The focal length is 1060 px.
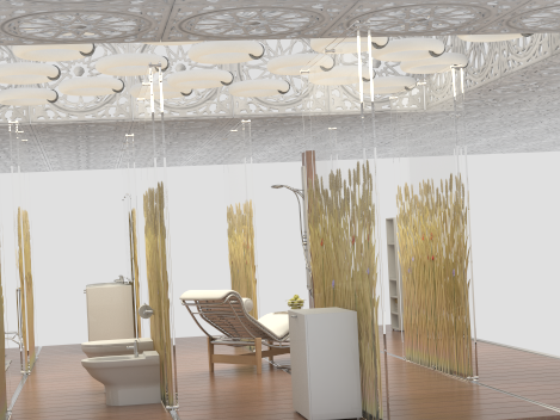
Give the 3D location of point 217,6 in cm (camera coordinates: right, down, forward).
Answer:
(-41, -134, 702)

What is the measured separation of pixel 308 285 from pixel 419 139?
4581 mm

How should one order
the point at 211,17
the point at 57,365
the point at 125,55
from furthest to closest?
the point at 57,365, the point at 125,55, the point at 211,17

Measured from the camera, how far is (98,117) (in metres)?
12.8

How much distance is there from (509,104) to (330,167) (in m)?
6.18

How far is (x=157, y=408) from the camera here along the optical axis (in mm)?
7992

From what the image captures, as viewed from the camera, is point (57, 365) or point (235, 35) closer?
point (235, 35)

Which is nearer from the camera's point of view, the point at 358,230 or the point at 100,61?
the point at 358,230

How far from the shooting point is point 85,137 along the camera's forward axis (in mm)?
14403

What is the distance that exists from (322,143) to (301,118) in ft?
18.7

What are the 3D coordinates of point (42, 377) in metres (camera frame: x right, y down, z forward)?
(-2.36, 1.67, 10.38)

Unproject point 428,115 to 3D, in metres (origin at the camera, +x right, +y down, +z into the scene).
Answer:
(1.30, -0.83, 9.41)

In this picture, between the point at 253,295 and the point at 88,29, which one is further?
the point at 253,295

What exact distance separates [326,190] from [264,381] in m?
2.26

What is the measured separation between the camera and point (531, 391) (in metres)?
8.00

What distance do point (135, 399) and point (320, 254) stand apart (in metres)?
1.85

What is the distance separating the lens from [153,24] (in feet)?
24.4

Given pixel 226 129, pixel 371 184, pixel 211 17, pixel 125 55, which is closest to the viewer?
pixel 371 184

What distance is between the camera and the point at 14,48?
925 centimetres

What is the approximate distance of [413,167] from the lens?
32.4 ft

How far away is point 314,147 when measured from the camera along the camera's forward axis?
8.21m

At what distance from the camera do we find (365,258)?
6.85 metres

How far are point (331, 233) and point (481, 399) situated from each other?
1637mm
